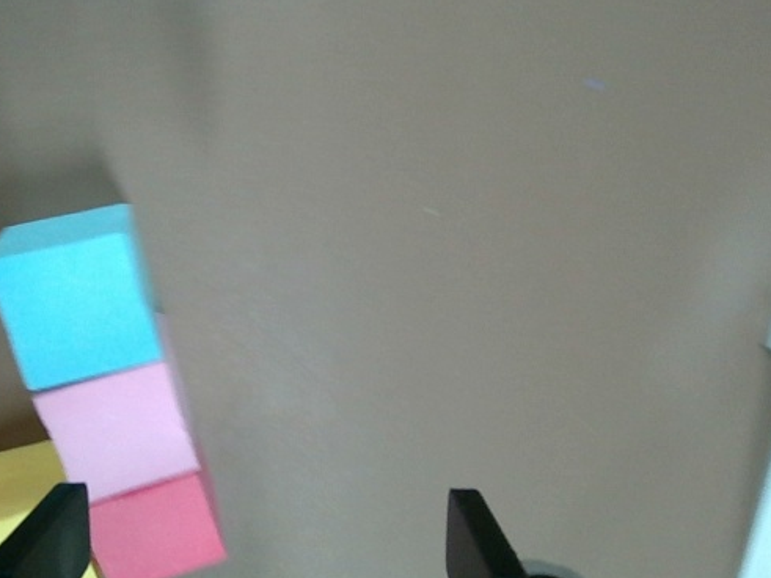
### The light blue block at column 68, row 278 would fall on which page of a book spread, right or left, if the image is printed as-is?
left

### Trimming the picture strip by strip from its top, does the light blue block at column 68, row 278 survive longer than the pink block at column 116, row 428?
no

